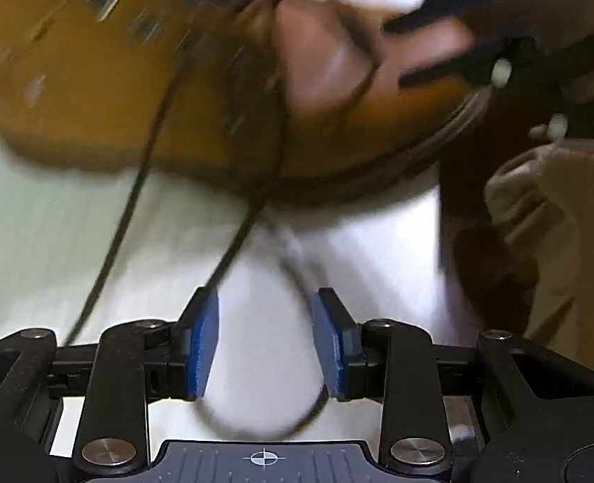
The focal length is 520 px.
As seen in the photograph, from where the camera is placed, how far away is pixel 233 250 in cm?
24.2

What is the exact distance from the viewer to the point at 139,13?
169 mm

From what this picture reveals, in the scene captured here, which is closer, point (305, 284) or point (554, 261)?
point (305, 284)

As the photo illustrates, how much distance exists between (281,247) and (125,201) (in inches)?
3.26

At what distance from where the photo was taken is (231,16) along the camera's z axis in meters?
0.19

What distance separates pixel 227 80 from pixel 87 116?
0.207ft

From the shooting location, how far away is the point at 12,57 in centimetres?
17.9

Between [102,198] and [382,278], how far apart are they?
0.472 ft

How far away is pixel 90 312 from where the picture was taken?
0.23 m

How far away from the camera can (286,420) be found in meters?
0.21

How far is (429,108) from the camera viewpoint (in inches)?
9.62

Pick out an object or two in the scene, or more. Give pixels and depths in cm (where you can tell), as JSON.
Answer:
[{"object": "dark lace", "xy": [120, 221]}, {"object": "tan work boot", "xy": [120, 11], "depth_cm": 16.5}]

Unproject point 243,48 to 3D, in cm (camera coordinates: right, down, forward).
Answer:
(-2.1, -7.7, 20.3)

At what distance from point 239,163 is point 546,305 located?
68.8cm

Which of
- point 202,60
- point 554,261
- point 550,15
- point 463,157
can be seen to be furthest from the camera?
point 550,15

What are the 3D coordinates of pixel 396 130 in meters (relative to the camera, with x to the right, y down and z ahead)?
(0.047, -0.052, 0.244)

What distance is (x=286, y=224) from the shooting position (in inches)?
9.88

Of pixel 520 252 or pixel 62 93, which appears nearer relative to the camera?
pixel 62 93
